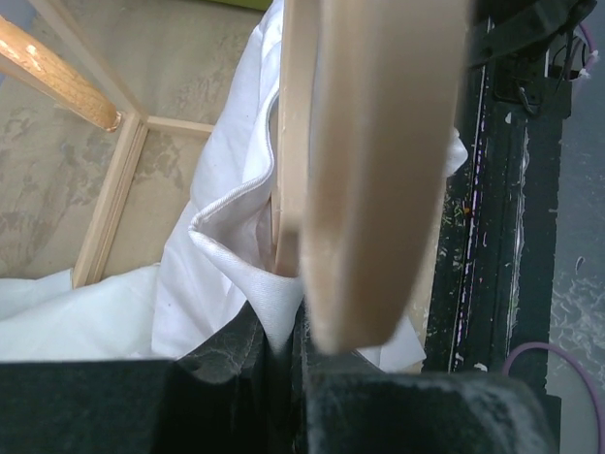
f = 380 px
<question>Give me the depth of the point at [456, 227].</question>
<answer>51.5 cm</answer>
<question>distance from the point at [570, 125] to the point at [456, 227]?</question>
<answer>23.0 cm</answer>
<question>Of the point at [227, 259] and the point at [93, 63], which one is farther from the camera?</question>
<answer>The point at [93, 63]</answer>
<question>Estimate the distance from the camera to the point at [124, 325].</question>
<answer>45.6 cm</answer>
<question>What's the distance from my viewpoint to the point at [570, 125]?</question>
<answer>53.5 cm</answer>
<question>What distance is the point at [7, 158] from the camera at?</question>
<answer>56.2 cm</answer>
